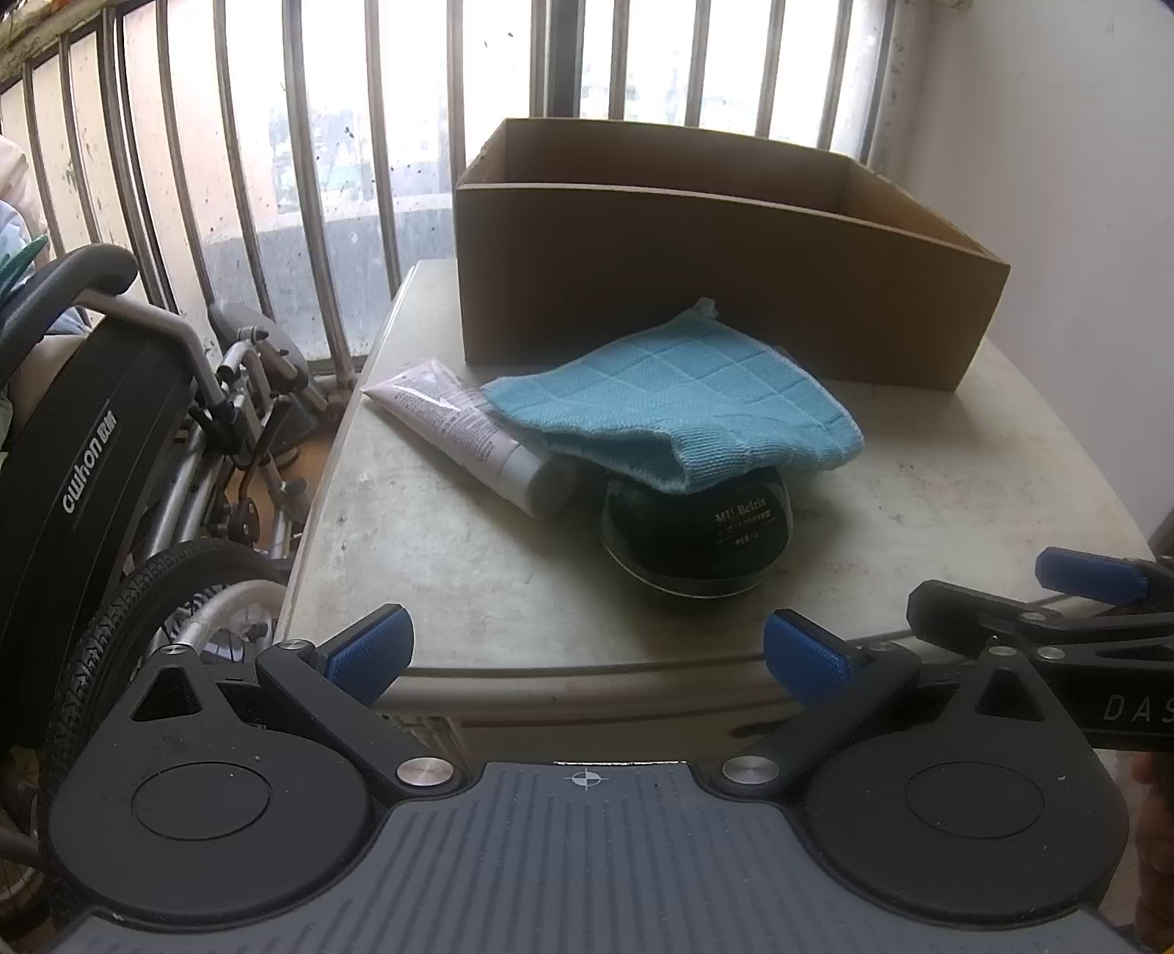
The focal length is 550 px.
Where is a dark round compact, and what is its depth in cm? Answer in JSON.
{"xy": [698, 536], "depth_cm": 19.3}
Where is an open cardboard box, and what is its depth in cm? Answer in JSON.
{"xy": [727, 287], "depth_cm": 30.0}
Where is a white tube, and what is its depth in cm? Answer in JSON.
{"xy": [463, 434], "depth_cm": 26.1}
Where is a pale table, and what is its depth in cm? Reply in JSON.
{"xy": [478, 573], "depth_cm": 23.7}
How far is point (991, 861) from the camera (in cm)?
3.6
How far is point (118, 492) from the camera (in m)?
0.293
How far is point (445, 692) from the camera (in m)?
0.198
